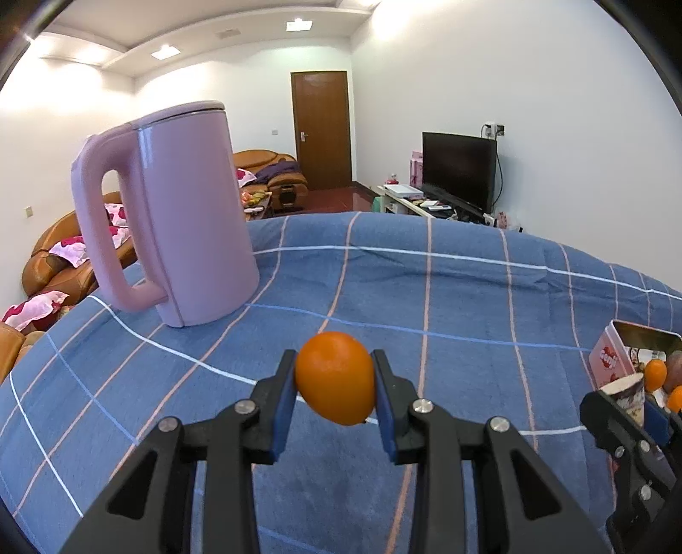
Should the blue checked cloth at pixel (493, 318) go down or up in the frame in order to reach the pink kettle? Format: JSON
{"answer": "up"}
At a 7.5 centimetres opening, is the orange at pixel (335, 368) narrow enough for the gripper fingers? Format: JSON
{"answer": true}
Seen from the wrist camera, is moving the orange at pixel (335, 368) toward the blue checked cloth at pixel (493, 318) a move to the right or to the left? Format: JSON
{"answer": "right"}
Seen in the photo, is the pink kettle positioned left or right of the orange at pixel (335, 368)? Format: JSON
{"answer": "left"}
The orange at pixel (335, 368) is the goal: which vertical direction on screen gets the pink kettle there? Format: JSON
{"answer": "down"}
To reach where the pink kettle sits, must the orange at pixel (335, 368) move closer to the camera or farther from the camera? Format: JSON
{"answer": "farther"}
